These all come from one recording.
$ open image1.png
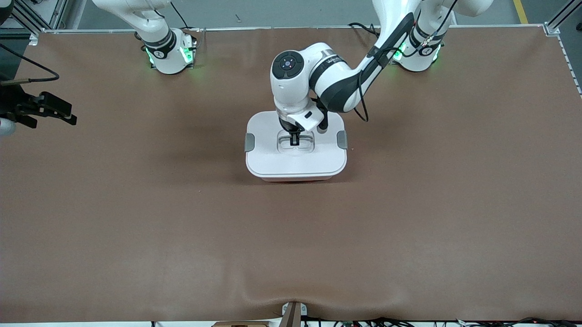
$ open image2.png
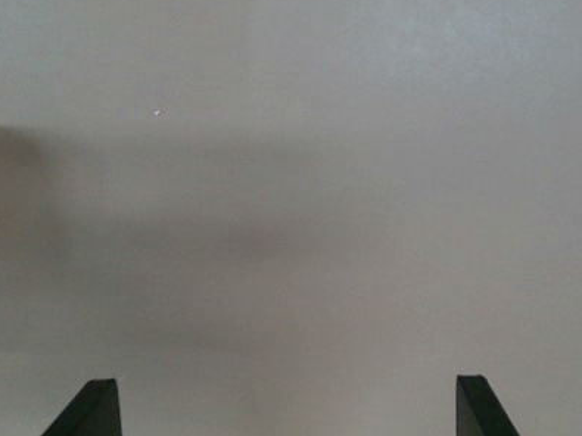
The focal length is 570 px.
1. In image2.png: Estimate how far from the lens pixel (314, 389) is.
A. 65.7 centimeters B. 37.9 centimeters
A. 65.7 centimeters
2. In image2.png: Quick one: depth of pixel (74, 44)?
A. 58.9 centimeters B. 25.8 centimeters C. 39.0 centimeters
A. 58.9 centimeters
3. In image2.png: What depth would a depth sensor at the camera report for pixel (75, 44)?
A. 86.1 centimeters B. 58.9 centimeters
B. 58.9 centimeters
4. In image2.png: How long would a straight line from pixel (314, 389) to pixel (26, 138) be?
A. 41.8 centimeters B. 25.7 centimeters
A. 41.8 centimeters
